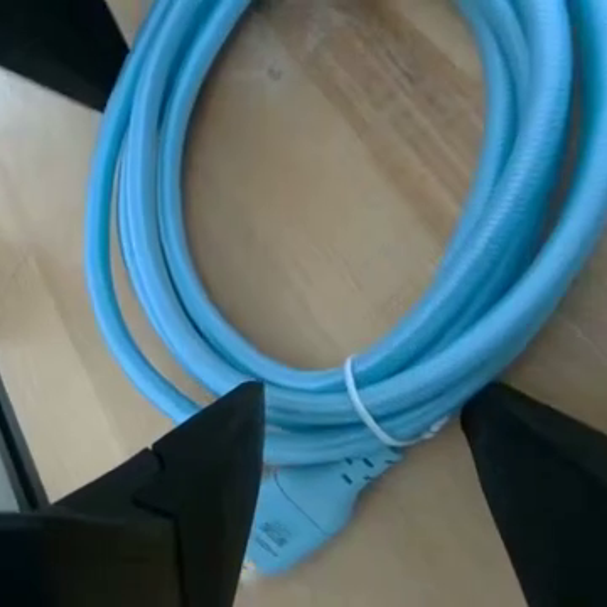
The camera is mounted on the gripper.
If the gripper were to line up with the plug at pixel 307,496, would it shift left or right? left
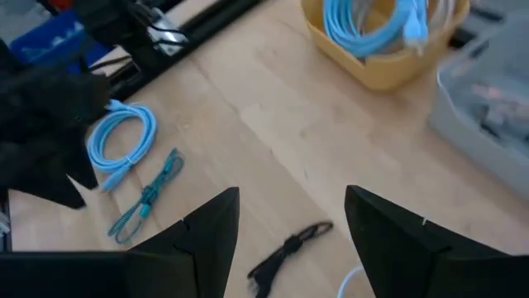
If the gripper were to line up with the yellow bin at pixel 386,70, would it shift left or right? right
